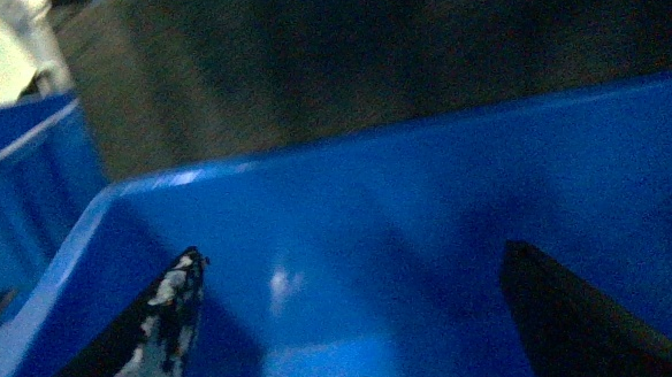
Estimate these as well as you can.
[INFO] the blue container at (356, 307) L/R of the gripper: right
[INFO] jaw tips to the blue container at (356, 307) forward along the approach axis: 0.165 meters
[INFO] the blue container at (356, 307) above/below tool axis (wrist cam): 0.205 meters down
